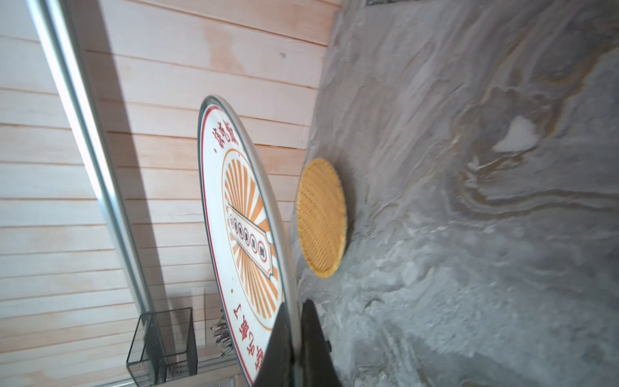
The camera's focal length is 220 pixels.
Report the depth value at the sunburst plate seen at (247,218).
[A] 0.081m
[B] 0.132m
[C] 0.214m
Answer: B
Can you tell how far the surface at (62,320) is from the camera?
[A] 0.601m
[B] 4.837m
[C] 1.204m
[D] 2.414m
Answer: A
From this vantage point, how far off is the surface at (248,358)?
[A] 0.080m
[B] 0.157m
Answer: B
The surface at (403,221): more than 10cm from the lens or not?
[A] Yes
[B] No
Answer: A
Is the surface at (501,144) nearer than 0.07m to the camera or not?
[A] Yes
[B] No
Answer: B
